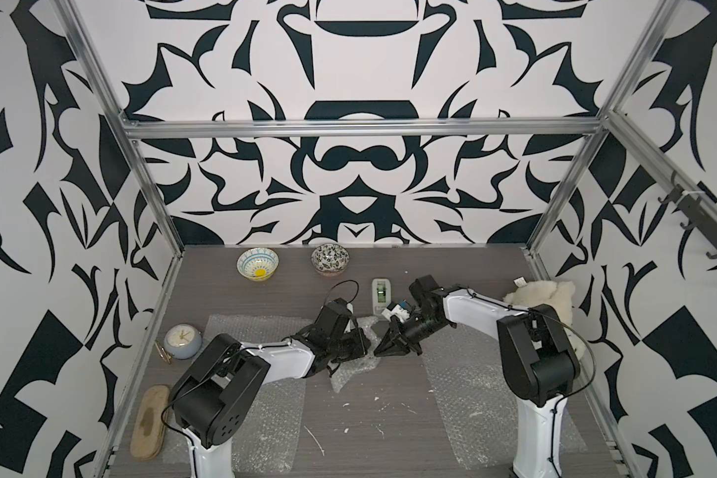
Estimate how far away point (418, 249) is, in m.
1.25
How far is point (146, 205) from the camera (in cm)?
109.6
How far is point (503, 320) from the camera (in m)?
0.58
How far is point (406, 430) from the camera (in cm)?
86.4
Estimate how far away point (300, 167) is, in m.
1.06
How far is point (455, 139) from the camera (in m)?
0.99
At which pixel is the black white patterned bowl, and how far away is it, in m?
(329, 260), 1.164 m
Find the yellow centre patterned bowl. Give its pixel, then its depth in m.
(258, 265), 1.163 m
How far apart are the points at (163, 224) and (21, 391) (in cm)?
63.2
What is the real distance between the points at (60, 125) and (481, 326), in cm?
90.5
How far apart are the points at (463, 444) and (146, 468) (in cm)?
68.6
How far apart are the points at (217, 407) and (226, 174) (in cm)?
76.0
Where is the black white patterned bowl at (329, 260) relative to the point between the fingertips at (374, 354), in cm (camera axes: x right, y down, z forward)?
-11.8, -24.7, 24.2
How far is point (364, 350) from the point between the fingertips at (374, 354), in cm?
8.8
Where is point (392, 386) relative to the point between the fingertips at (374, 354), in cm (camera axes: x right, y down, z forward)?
4.4, 8.0, 0.9
